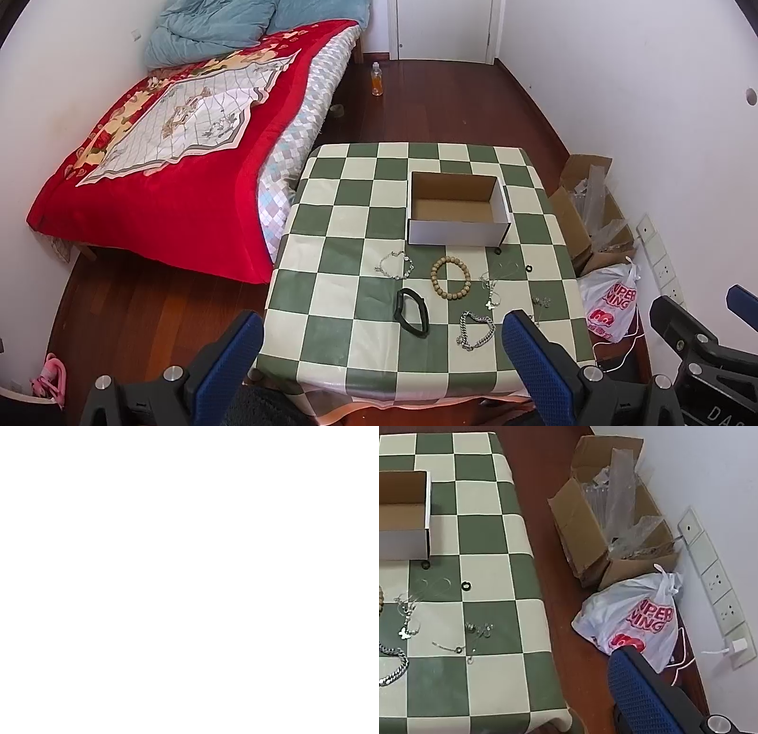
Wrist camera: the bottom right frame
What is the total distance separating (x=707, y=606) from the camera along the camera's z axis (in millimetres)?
944

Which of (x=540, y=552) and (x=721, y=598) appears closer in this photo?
(x=721, y=598)

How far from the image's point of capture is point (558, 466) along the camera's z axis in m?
1.417

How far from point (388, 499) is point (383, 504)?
14mm

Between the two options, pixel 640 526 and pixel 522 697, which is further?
pixel 640 526

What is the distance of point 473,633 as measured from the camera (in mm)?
465

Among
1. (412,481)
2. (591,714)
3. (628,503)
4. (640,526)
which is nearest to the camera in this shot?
(412,481)

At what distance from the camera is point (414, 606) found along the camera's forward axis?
456 millimetres

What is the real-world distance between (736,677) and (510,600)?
66.7 centimetres

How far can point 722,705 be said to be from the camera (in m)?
0.876

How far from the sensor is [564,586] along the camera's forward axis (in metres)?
1.109

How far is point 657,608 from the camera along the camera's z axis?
2.816 ft

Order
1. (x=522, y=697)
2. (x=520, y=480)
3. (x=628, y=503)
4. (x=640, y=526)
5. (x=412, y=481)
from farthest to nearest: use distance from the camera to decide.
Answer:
1. (x=520, y=480)
2. (x=628, y=503)
3. (x=640, y=526)
4. (x=412, y=481)
5. (x=522, y=697)

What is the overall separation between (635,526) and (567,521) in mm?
210

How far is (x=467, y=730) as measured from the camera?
40.0 centimetres

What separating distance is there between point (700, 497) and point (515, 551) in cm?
62.1

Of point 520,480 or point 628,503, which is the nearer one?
point 628,503

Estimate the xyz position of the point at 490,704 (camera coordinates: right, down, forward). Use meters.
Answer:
(-0.090, 0.158, 0.422)

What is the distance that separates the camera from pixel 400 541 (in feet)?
1.471

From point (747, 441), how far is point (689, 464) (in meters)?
0.234

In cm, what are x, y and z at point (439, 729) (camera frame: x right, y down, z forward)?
(-14.6, 18.7, 38.7)

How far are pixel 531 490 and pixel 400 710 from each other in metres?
1.045

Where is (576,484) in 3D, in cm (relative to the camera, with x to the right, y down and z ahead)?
(3.1, -28.3, 105.3)
